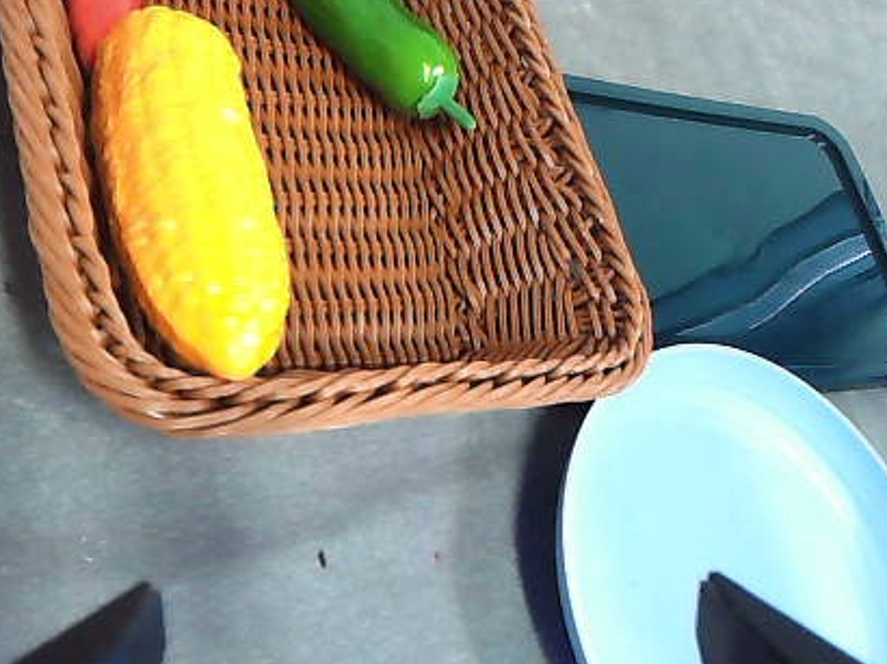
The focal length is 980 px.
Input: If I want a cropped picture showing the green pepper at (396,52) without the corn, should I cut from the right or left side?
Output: Left
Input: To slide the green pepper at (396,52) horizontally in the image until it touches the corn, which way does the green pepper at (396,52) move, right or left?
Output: Left
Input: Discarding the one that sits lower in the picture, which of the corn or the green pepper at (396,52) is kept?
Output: The green pepper
